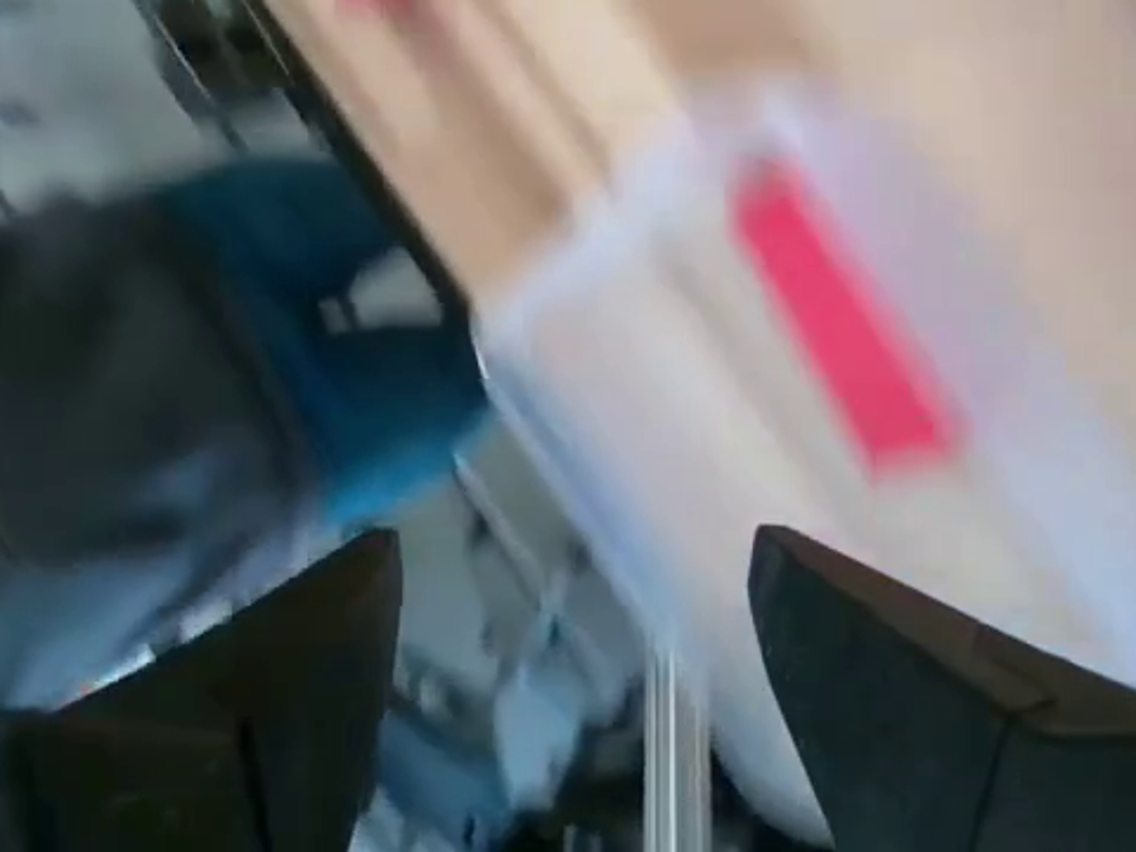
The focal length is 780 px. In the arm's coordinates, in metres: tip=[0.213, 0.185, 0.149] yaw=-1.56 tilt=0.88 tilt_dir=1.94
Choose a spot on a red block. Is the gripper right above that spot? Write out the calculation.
Red block: at (841, 320)
Where the gripper would land: (1015, 262)
Offset right in the image ≈ -0.038 m
Offset up in the image ≈ -0.032 m
Image right, in the arm's axes = (cos(yaw), sin(yaw)) = (cos(-1.56), sin(-1.56)) = (0.011, -1.000)
Image up, in the arm's axes = (-sin(yaw), cos(yaw)) = (1.000, 0.011)
Move = offset right × image right + offset up × image up = -0.038 × (0.011, -1.000) + (-0.032) × (1.000, 0.011) = (-0.032, 0.038) m
Target = tip + move = (0.213, 0.185) + (-0.032, 0.038) = (0.181, 0.223) m
Distance to move = √((-0.032)² + 0.038²) = 0.050 m
Lined up (within 0.02 m)? 0.050 ≥ 0.02, so no
